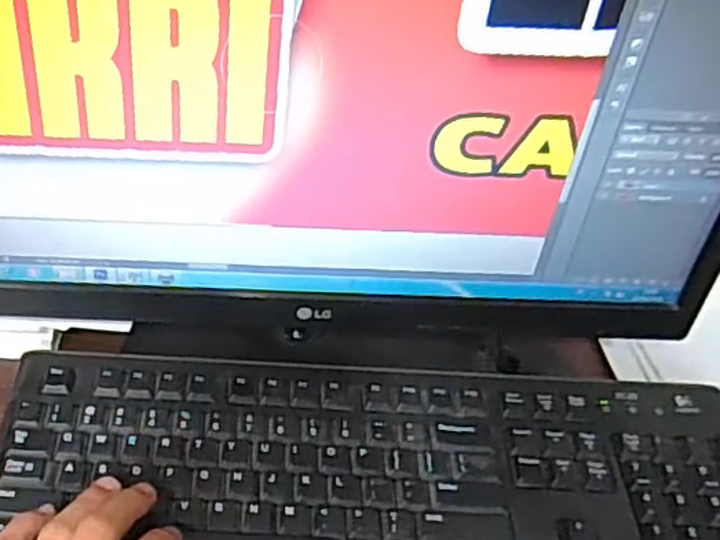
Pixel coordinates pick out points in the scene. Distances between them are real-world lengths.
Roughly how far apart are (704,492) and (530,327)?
0.484ft

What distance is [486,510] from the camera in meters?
0.438

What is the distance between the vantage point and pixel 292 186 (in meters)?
0.397

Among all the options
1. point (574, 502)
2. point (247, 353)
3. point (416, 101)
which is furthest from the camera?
point (247, 353)

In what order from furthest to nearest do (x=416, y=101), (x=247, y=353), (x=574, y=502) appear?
(x=247, y=353) > (x=574, y=502) > (x=416, y=101)

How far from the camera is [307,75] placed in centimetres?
36.6

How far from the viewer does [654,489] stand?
1.530ft

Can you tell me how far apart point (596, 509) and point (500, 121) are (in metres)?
0.220

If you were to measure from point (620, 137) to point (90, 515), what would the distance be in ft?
1.036

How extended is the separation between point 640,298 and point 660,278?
0.048 ft

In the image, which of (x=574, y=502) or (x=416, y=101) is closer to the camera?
(x=416, y=101)

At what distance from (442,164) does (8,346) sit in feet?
1.075

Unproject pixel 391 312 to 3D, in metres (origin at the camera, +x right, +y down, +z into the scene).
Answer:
(0.018, 0.030, 0.554)

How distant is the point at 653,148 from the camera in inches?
16.25

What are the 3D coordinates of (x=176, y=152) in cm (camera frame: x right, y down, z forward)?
(-9.3, -5.9, 37.8)

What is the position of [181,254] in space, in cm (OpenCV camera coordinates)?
(-10.1, -0.9, 42.0)

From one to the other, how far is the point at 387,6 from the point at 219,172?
0.112m

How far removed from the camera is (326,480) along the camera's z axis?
433 mm

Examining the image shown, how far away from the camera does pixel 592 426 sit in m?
0.490

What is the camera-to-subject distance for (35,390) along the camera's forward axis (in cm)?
44.3

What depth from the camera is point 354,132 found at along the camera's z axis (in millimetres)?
385
